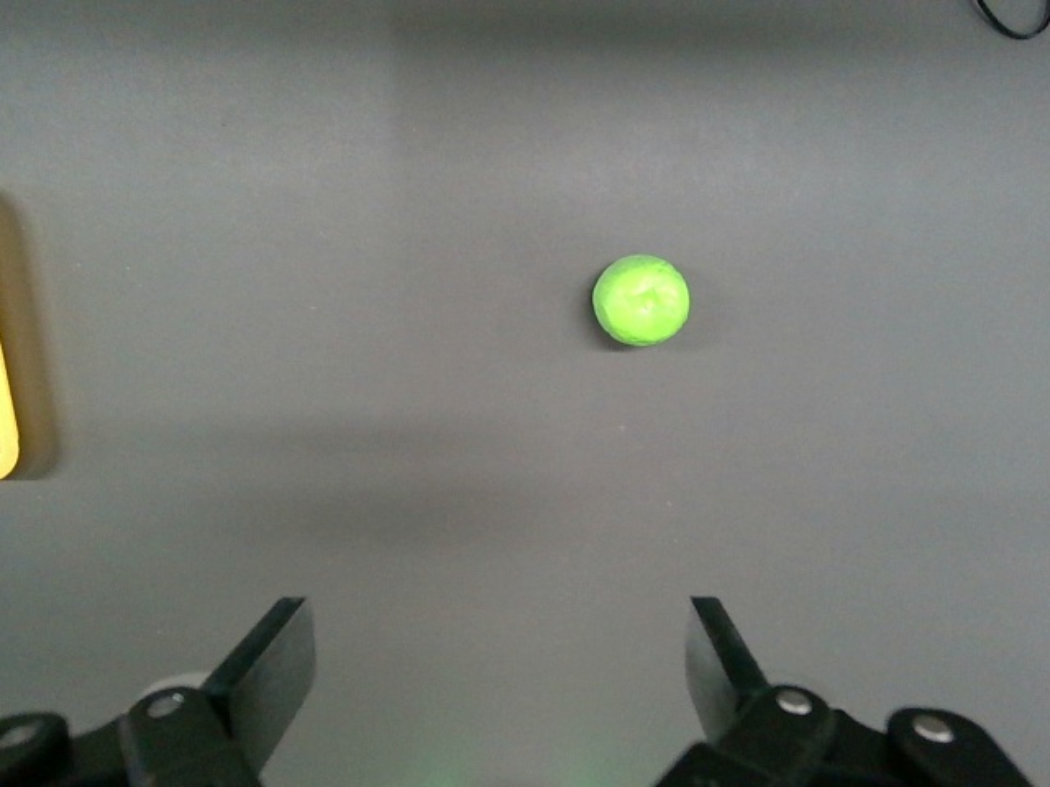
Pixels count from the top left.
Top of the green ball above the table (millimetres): 62
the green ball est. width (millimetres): 73
